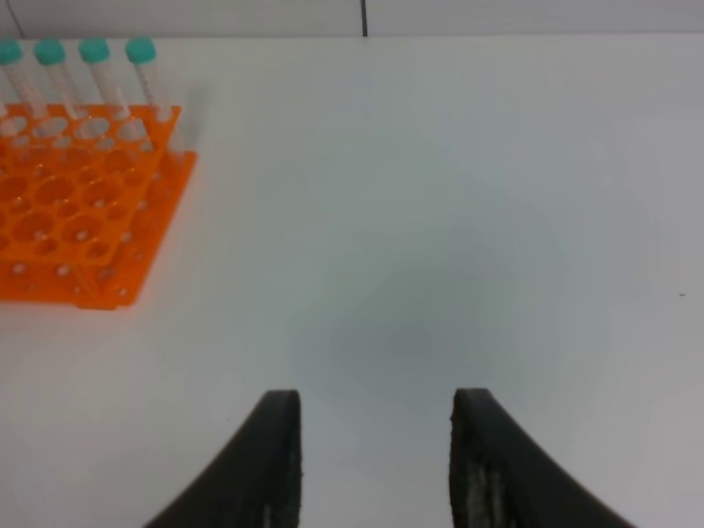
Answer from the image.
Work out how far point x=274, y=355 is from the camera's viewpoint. ~42.2 centimeters
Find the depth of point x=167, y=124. ~50.4 centimeters
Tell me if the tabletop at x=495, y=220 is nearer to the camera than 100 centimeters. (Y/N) Y
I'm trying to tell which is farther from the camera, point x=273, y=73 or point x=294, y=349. Point x=273, y=73
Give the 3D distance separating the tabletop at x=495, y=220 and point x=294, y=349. ~17.8 centimeters
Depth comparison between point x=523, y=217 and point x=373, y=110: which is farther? Point x=373, y=110
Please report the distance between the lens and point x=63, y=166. ~49.1 centimeters
